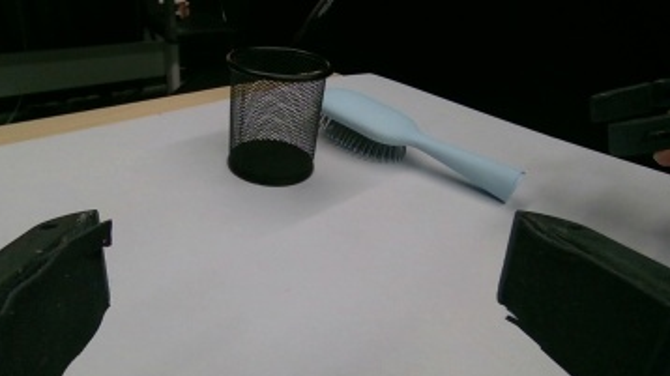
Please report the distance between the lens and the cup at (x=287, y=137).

It's 340 mm away.

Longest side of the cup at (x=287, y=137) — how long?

About 123 mm.

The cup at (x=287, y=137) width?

Just about 74 mm.

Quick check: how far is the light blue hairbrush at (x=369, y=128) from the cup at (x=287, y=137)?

Straight line: 108 mm.

